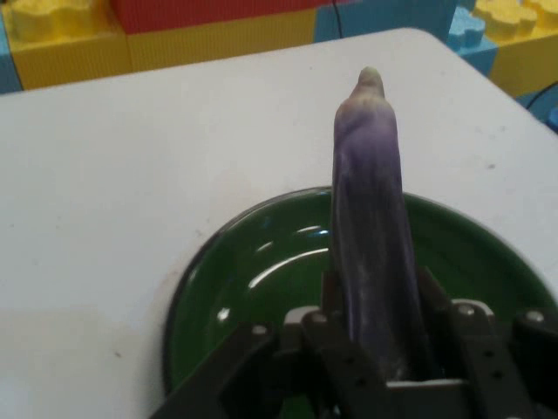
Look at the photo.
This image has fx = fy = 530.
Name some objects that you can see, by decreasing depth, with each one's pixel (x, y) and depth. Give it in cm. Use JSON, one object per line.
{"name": "yellow toy block", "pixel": [526, 35], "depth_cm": 117.1}
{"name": "blue toy block", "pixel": [466, 37], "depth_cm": 109.0}
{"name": "yellow toy block", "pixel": [149, 51], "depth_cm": 76.5}
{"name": "blue toy block", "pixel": [10, 81], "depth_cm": 71.8}
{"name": "yellow toy block", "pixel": [51, 42], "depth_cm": 71.4}
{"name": "green plate", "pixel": [268, 261], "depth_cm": 34.1}

